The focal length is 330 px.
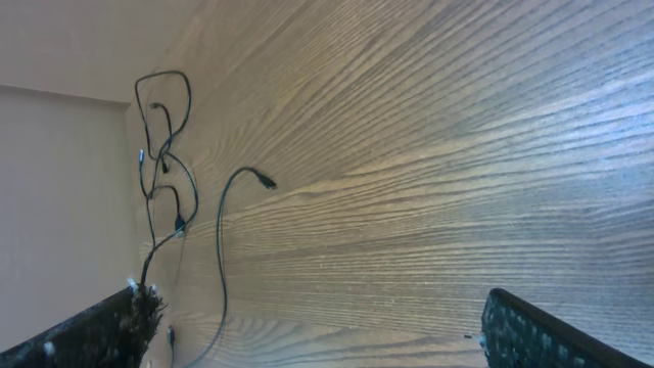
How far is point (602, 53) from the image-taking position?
0.675ft

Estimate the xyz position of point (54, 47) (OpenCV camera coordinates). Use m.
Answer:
(-0.523, -0.262, 0.637)

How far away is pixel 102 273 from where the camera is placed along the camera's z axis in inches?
33.19

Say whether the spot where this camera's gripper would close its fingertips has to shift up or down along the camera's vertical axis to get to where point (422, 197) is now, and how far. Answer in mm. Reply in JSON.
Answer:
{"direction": "up", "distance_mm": 21}

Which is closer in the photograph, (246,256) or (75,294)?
(246,256)

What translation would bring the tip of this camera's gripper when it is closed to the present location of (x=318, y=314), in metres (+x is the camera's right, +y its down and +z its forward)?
(-0.007, 0.121, 0.297)

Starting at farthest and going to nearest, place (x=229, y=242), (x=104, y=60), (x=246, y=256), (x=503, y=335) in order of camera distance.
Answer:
(x=104, y=60), (x=229, y=242), (x=246, y=256), (x=503, y=335)

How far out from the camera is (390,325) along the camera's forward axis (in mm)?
321

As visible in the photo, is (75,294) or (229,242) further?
(75,294)

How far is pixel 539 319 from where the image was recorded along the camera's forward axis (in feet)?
0.240

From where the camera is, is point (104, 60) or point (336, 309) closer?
point (336, 309)

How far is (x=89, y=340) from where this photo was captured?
67mm

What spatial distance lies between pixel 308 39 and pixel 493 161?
0.256 metres

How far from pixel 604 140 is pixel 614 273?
8.3 centimetres

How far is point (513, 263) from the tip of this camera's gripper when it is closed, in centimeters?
20.6

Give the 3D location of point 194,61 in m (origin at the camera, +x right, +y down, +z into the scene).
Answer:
(-0.239, -0.223, 0.610)

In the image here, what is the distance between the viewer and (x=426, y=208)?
292mm

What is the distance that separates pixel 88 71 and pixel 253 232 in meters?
0.579

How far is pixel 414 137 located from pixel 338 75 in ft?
0.388

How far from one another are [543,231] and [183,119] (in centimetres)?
62.1

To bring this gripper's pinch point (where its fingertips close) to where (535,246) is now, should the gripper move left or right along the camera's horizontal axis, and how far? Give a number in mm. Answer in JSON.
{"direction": "right", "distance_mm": 150}

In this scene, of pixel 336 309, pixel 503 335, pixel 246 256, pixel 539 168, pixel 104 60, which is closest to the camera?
pixel 503 335

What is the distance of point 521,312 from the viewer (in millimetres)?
78

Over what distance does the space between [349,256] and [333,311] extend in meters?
0.071

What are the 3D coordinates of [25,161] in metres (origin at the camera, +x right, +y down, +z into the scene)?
(-0.709, -0.051, 0.778)

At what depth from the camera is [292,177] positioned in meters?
0.420

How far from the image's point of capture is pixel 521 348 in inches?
3.08
